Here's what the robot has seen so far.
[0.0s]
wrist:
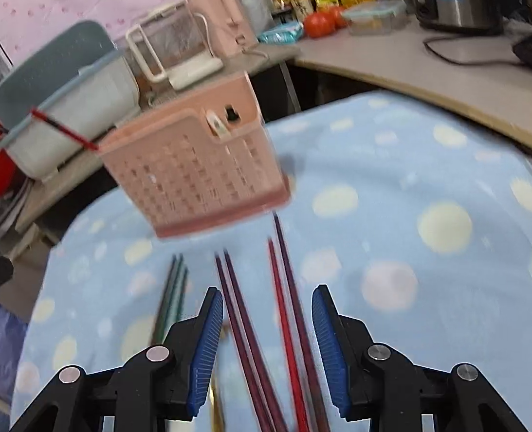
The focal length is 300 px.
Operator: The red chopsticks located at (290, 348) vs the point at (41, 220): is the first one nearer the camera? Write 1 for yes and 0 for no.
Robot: 1
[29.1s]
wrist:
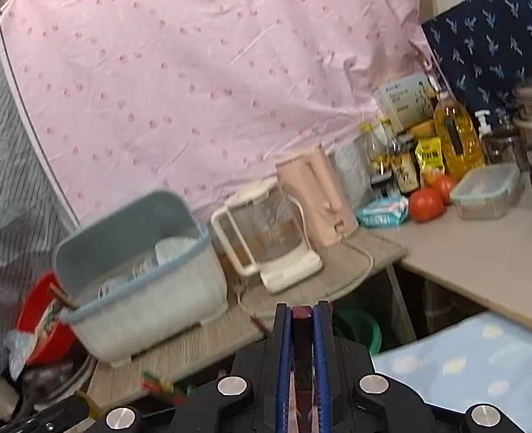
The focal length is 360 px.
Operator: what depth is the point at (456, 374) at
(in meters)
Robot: around 0.419 m
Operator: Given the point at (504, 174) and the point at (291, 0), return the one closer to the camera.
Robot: the point at (504, 174)
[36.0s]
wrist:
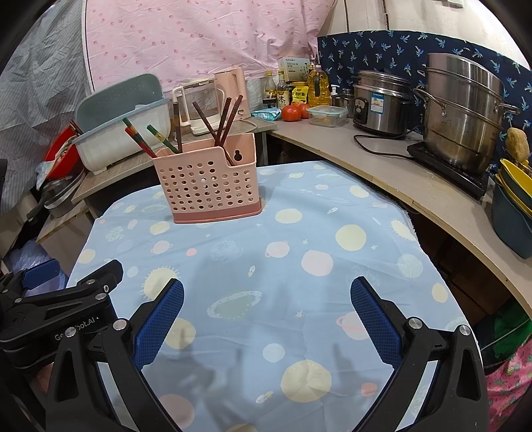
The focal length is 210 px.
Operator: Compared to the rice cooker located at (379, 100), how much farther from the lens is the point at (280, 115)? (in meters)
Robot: around 0.304 m
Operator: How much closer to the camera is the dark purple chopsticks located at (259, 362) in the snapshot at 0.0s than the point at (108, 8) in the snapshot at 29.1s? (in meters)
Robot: 0.622 m
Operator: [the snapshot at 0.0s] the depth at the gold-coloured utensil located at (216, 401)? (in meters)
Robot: around 0.206 m
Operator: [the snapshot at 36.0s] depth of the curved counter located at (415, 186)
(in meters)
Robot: around 0.387 m
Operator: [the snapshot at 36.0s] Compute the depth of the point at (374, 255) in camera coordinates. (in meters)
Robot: around 0.290 m
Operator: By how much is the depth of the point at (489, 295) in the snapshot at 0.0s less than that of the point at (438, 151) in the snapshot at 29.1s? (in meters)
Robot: 0.731 m
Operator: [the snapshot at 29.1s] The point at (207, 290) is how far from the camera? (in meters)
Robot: around 0.774 m
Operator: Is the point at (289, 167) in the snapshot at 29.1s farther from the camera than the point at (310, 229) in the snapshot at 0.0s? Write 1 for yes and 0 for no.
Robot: 1
